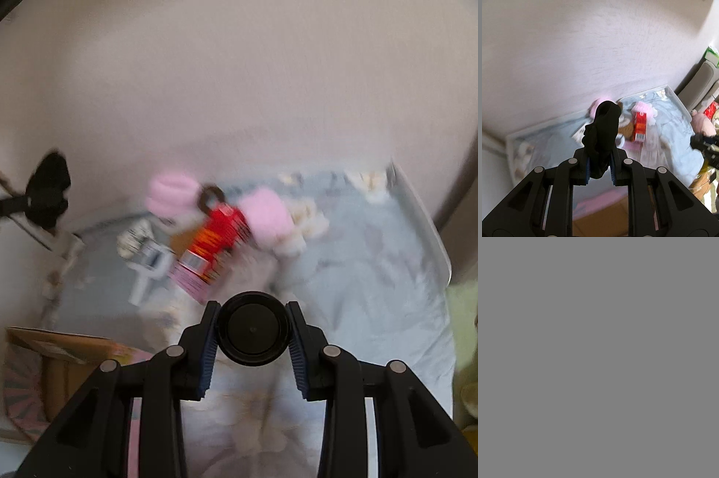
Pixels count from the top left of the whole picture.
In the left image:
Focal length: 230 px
<question>What depth does the camera see the point at (x=129, y=116) at, in inches?</question>
<answer>9.6 inches</answer>
<question>Camera-to-round black lid @ (x=252, y=333) range, in inches?</question>
<answer>4.1 inches</answer>
<question>between the floral blue cloth @ (x=373, y=287) and the point at (x=192, y=343) which is further from camera</question>
<answer>The floral blue cloth @ (x=373, y=287)</answer>
<question>Please report the distance between the lens and the point at (x=136, y=93). Give it in inches.</question>
<answer>8.4 inches</answer>
<question>What is the depth value of the point at (x=326, y=257), in inches?</question>
<answer>10.7 inches</answer>
<question>What depth would a depth sensor at the camera report for the point at (x=225, y=374), in inches?</question>
<answer>8.9 inches</answer>
<question>Which is nearer to the camera, would you say: the point at (x=83, y=292) or the point at (x=277, y=426)?</question>
<answer>The point at (x=277, y=426)</answer>
